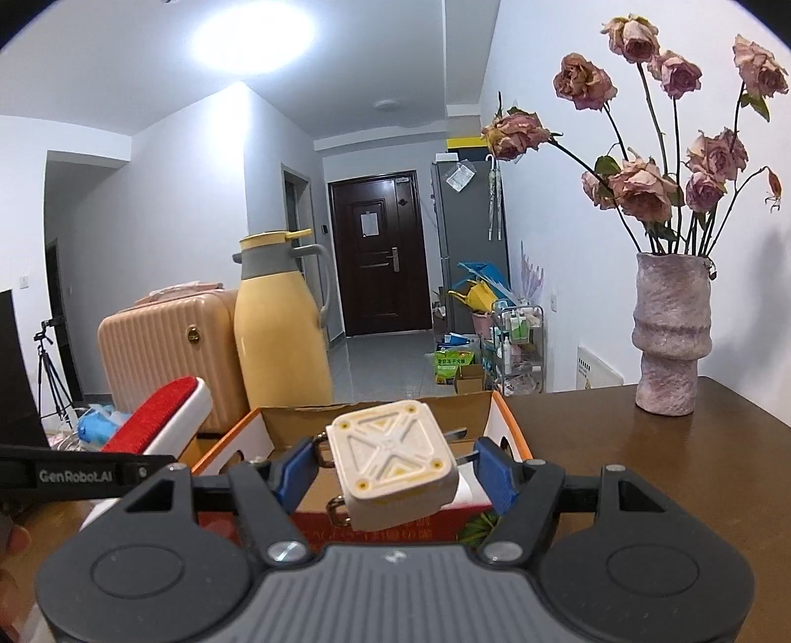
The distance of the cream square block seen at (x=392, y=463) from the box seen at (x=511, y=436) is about 11 inches.
